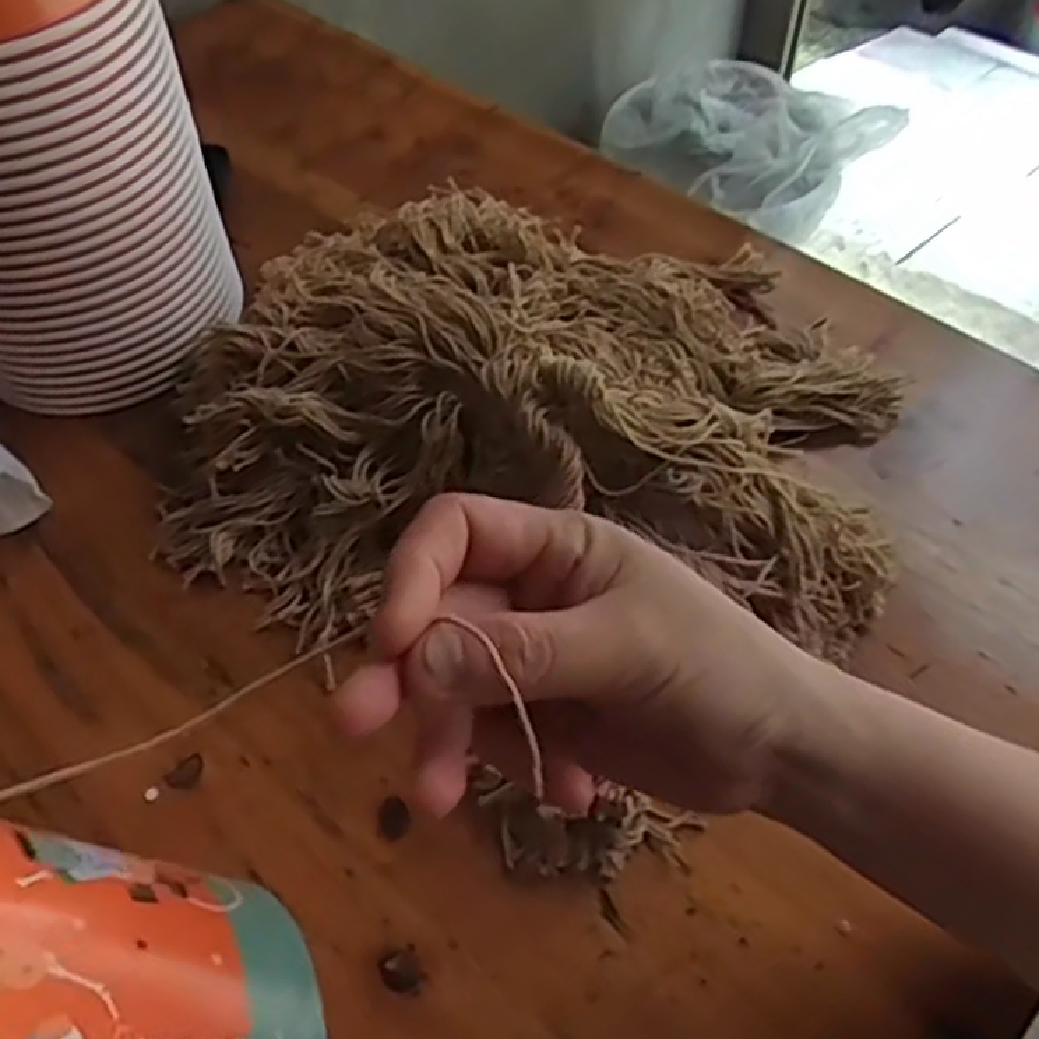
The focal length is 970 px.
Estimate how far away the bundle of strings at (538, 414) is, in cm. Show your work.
Edge pixels: (185, 365), (694, 822)
True size ≈ 33.9 cm
Size in pixels = √((694 - 185)² + (822 - 365)²) = 684 px
Depth = focal length · true size / size in pixels = 970 · 33.9 / 684 = 48.1 cm
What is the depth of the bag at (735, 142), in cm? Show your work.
Edge pixels: (600, 147), (908, 115)
True size ≈ 39.6 cm
Size in pixels = √((908 - 600)² + (147 - 115)²) = 310 px
Depth = focal length · true size / size in pixels = 970 · 39.6 / 310 = 123.9 cm
